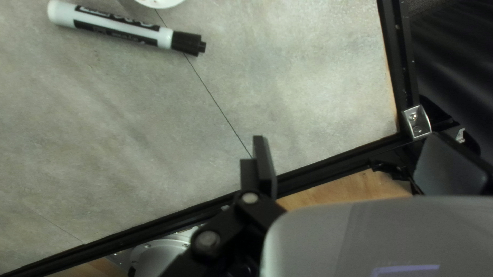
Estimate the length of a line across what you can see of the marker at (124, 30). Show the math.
Real size ≈ 1.6 cm
Edge pixels: (123, 38), (128, 18)
Apparent size = sqrt((128 - 123)^2 + (38 - 18)^2) = 21 px
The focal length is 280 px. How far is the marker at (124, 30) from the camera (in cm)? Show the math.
Distance from the camera = focal length * real size / apparent size = 280 * 1.6 / 21 = 21.3 cm
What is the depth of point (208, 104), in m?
0.277
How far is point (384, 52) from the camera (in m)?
0.248
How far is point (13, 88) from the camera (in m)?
0.262
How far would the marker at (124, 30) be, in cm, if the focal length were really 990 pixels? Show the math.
Distance from the camera = focal length * real size / apparent size = 990 * 1.6 / 21 = 75.4 cm
